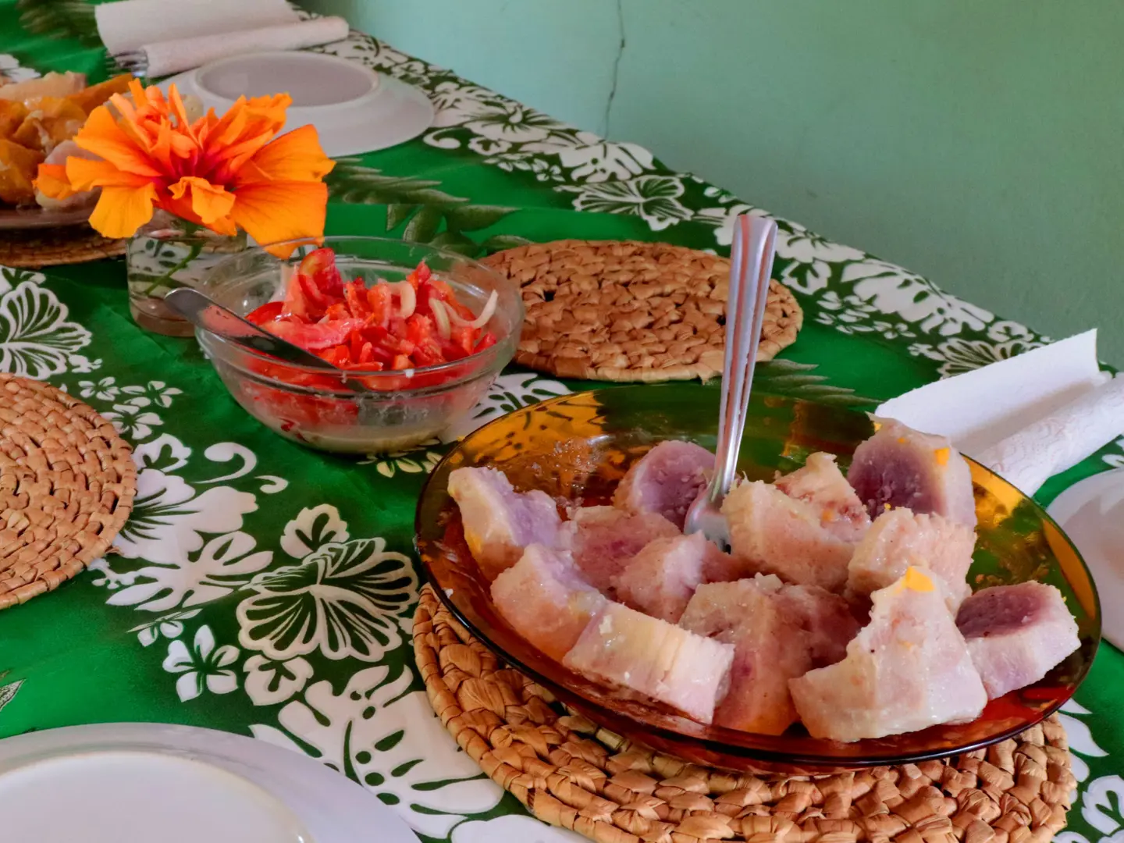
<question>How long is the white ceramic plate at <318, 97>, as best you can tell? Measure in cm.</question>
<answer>23.1 centimeters.</answer>
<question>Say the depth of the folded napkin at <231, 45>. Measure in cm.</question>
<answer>157.8 centimeters.</answer>
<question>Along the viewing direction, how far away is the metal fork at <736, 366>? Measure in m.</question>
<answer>0.883 meters.</answer>
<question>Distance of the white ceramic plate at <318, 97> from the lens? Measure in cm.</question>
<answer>148.6 centimeters.</answer>
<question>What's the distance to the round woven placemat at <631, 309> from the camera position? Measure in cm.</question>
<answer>115.1 centimeters.</answer>
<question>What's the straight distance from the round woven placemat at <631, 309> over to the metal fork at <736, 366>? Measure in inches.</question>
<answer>10.7 inches.</answer>
